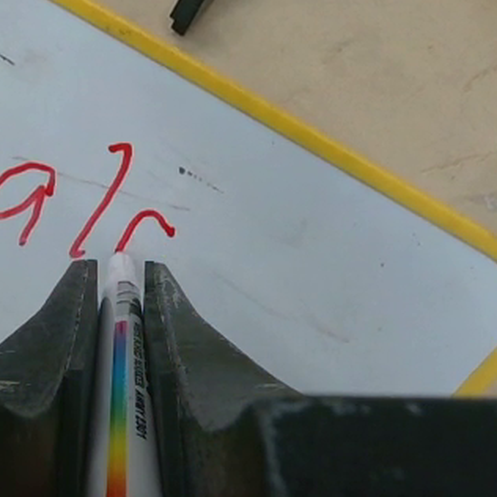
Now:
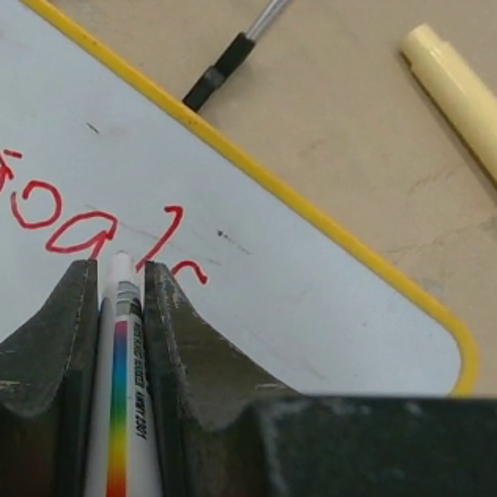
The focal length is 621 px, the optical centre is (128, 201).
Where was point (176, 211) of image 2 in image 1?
[124, 150]
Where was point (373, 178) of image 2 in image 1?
[418, 77]
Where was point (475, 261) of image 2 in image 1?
out of view
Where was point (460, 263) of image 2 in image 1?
out of view
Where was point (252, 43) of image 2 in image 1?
out of view
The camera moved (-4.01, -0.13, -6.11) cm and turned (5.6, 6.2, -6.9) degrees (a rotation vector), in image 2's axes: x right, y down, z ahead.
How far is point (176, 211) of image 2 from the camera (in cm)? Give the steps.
Match in image 1: (124, 150)
Lens distortion: small
With the camera's turn undone = (124, 150) rotated by (-5.6, -6.2, 6.9) degrees = (59, 206)
Disparity in x = 59 - 176 = -117 px
Pixels from centre = 59 - 128 = -69 px
Depth = (focal length * move right - pixels from centre * move ahead) / disparity = (621 * (-4.01) - (-69) * (-6.11)) / (-117) = (-2490.21 - 421.59) / (-117) = -2911.8 / (-117) = 24.9 cm
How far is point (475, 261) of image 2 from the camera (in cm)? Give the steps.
Match in image 1: out of view, so can't triangulate
Depth by eye ~ 42.0 cm
